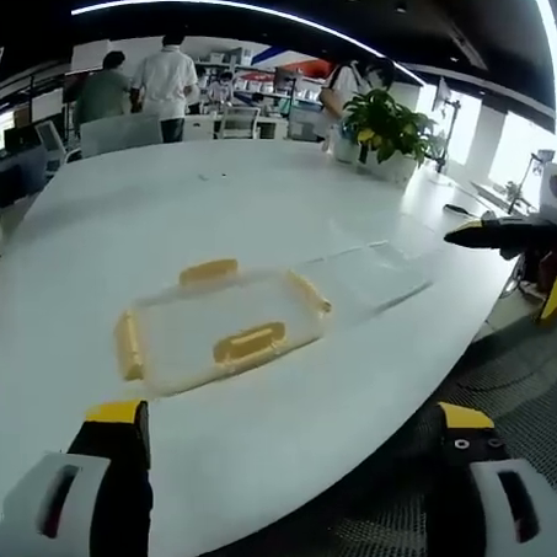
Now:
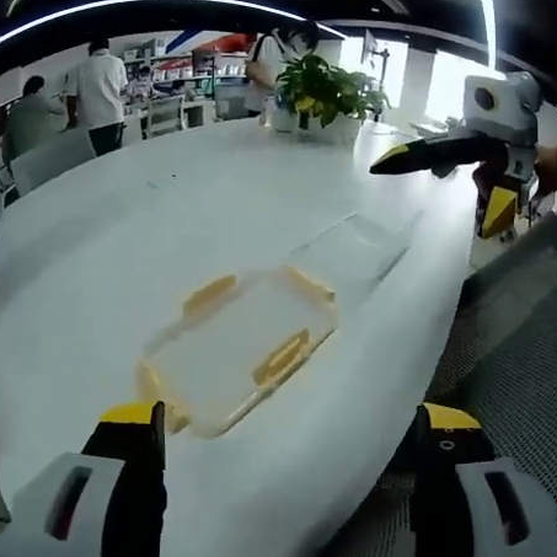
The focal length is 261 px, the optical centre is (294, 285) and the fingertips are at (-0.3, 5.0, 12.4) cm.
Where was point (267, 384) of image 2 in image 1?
[226, 364]
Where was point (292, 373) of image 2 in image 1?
[260, 364]
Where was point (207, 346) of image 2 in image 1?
[190, 316]
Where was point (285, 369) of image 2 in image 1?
[252, 356]
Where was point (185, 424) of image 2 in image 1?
[138, 376]
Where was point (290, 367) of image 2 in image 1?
[258, 356]
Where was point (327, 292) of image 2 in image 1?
[323, 301]
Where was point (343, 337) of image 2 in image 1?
[327, 347]
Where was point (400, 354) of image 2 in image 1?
[381, 381]
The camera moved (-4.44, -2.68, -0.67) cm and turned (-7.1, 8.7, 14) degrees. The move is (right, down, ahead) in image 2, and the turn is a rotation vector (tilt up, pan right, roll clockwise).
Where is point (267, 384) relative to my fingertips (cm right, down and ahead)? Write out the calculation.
Same point in image 1: (226, 364)
Lens distortion: small
With the camera's turn undone = (226, 364) rotated by (7.1, -8.7, -14) degrees = (203, 352)
Disparity in x = 203 - 267 = -64 px
Pixels from centre = 203 - 294 = -91 px
Depth = (focal length * move right - pixels from centre * move ahead) / disparity = (261 * (-4.44) - (-91) * (-0.67)) / (-64) = (-1158.84 - 60.97) / (-64) = -1219.81 / (-64) = 19.1 cm
Right of the camera: about -2.1 cm
Down from the camera: about 7.7 cm
Offset = (right, down, depth) - fingertips = (-2.1, 7.7, 19.1) - (-0.3, 5.0, 12.4) = (-1.8, 2.7, 6.7) cm
Is that point where the fingertips would close? no
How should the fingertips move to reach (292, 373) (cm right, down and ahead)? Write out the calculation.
Same point in image 1: (260, 364)
Lens distortion: small
With the camera's turn undone = (260, 364) rotated by (7.1, -8.7, -14) degrees = (237, 342)
Disparity in x = 237 - 292 = -55 px
Pixels from centre = 237 - 294 = -57 px
Depth = (focal length * move right - pixels from centre * move ahead) / disparity = (261 * (-4.44) - (-57) * (-0.67)) / (-55) = (-1158.84 - 38.19) / (-55) = -1197.03 / (-55) = 21.8 cm
Right of the camera: about -0.2 cm
Down from the camera: about 7.7 cm
Offset = (right, down, depth) - fingertips = (-0.2, 7.7, 21.8) - (-0.3, 5.0, 12.4) = (0.1, 2.7, 9.4) cm
Is that point where the fingertips would close? no
